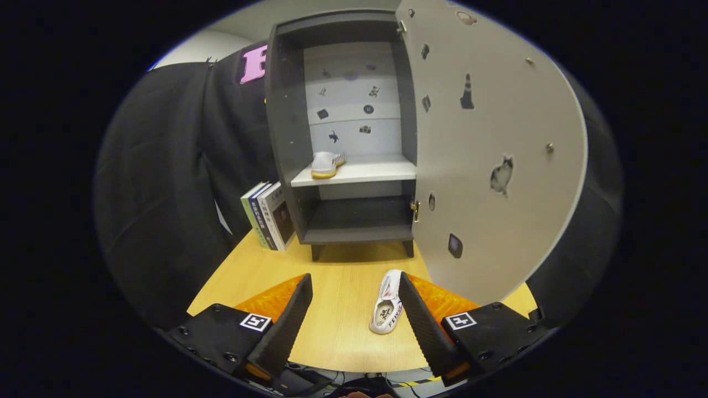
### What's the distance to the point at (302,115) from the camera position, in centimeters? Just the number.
52.7

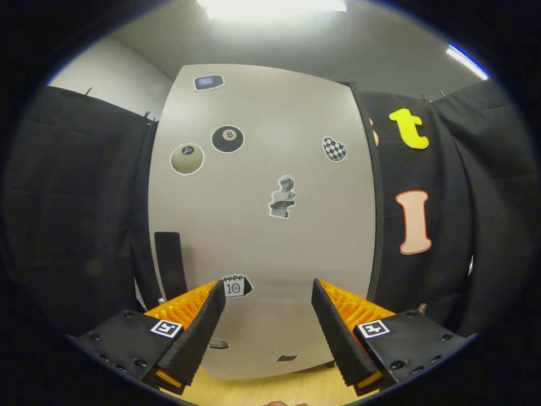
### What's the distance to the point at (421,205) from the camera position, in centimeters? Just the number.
54.7

